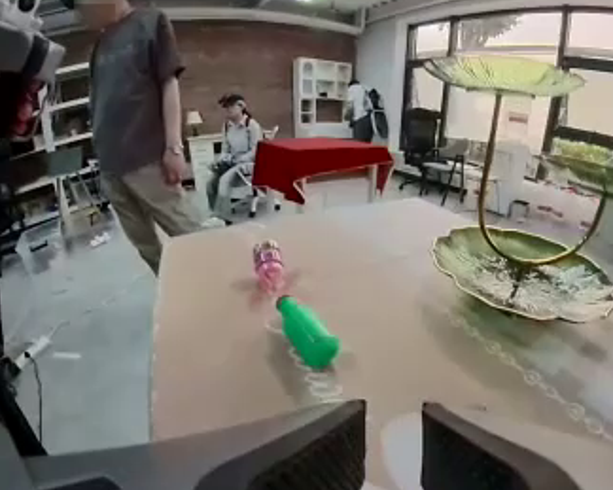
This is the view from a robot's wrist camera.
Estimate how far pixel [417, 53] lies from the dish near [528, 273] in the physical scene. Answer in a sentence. The 3D distance between the dish near [528, 273] and pixel [417, 53] comes to 16.9 feet.
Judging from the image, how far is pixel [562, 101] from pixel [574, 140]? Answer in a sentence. The real-world distance between pixel [562, 101] and pixel [574, 140] is approximately 1.6 feet.
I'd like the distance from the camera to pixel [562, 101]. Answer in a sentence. The camera sees pixel [562, 101] at a depth of 7.3 feet.
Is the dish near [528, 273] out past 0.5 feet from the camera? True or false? True.
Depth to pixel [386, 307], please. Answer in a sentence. Relative to the camera, pixel [386, 307] sits at a depth of 1.0 feet.
